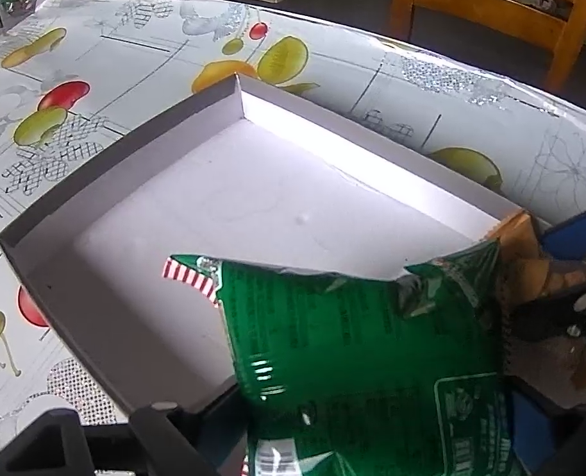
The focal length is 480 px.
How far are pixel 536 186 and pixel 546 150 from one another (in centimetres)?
3.0

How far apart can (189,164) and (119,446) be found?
23.6 centimetres

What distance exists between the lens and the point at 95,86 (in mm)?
399

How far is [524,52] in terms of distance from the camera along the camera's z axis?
71.35 inches

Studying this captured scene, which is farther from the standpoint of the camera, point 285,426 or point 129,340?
point 129,340

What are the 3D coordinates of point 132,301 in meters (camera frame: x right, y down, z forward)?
(-0.087, 0.032, 0.245)

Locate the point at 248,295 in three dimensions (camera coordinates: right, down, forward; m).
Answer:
(-0.012, 0.016, 0.131)

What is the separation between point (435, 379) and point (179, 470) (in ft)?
0.234

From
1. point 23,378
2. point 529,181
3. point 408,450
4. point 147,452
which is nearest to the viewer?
point 147,452

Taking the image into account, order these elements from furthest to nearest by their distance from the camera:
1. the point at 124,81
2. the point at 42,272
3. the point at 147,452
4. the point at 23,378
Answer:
the point at 124,81, the point at 42,272, the point at 23,378, the point at 147,452

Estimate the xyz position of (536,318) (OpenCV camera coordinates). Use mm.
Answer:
(95, 31, 167)

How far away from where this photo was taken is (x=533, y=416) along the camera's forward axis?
0.339 ft

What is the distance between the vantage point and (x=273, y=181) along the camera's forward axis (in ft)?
0.973

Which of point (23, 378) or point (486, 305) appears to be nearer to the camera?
point (486, 305)

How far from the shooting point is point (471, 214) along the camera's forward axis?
245 millimetres

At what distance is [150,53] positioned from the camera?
424mm

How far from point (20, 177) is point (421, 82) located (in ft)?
1.035

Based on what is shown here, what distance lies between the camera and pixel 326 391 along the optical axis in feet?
0.385

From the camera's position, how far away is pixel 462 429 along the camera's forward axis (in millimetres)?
114

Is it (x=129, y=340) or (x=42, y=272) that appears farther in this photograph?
(x=42, y=272)

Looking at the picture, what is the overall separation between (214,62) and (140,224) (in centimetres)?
18.5

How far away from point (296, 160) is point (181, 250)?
9.6 cm

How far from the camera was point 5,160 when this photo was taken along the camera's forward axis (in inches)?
13.63
